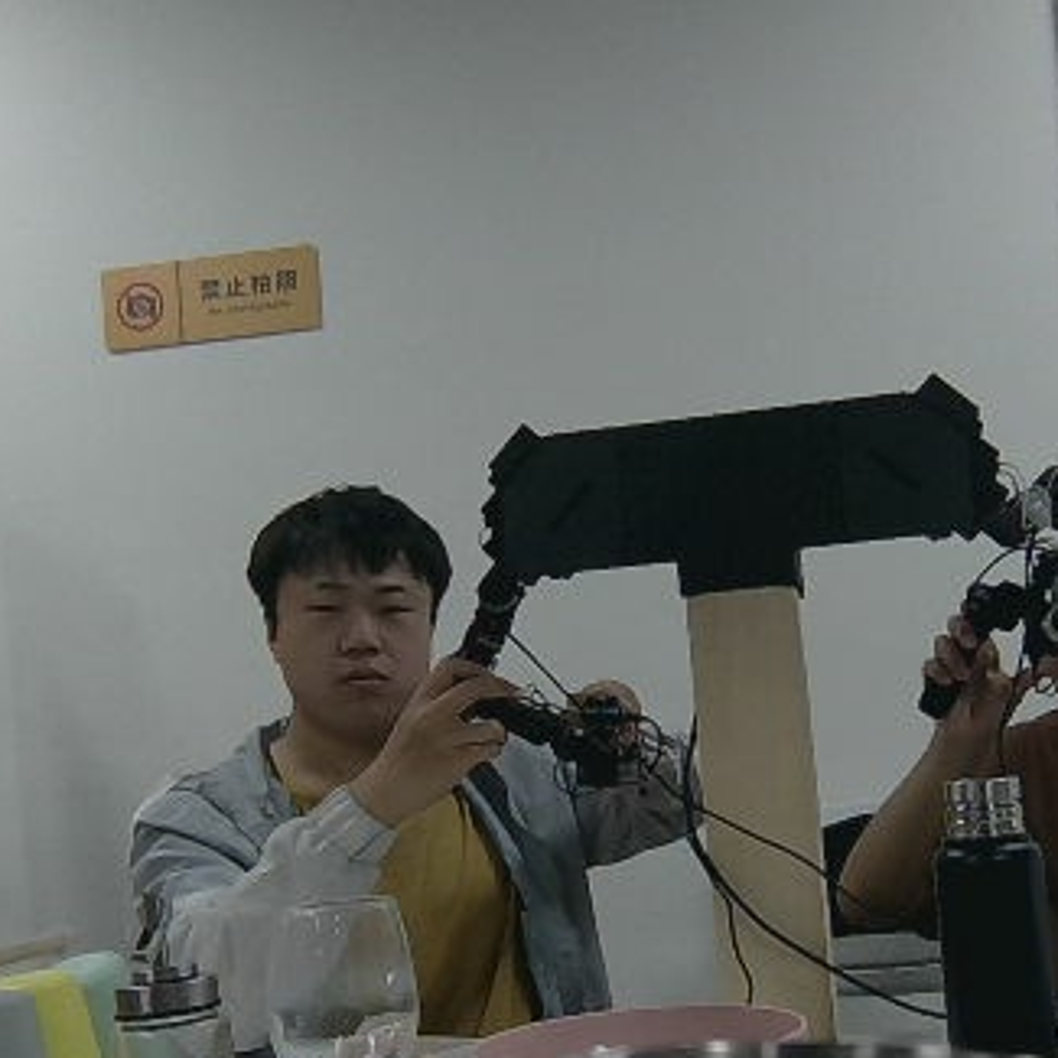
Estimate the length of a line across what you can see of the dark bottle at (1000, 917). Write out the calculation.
Real span ≈ 6.7 cm
Endpoints: (938, 923), (1045, 914)
Span in the image = √((1045 - 938)² + (923 - 914)²) = 107 px
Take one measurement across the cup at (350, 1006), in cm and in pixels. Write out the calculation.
Real span ≈ 7.1 cm
Endpoints: (271, 1017), (413, 998)
Span in the image = √((413 - 271)² + (1017 - 998)²) = 143 px
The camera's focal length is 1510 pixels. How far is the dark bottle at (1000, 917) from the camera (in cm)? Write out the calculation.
Distance from the camera = focal length · real span / span in the image = 1510 · 6.7 / 107 = 94.6 cm
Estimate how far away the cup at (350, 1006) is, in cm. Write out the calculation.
Distance from the camera = focal length · real span / span in the image = 1510 · 7.1 / 143 = 75.0 cm
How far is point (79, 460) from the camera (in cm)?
270.7
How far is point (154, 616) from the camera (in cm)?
267.9
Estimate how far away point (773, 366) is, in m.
2.580
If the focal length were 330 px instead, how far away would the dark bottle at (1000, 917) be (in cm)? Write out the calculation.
Distance from the camera = focal length · real span / span in the image = 330 · 6.7 / 107 = 20.7 cm
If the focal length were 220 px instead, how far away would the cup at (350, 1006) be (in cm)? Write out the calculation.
Distance from the camera = focal length · real span / span in the image = 220 · 7.1 / 143 = 10.9 cm
